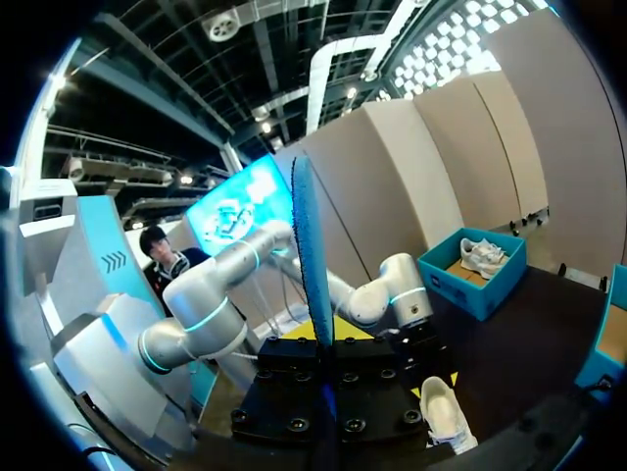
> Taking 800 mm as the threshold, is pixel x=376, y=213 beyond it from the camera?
Yes
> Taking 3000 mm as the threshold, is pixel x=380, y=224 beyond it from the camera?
No
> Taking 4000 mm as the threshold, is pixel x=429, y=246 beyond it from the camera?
No
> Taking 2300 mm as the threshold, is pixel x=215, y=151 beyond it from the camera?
Yes
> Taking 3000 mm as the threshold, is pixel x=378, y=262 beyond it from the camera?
No
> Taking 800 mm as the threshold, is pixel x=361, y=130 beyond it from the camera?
Yes
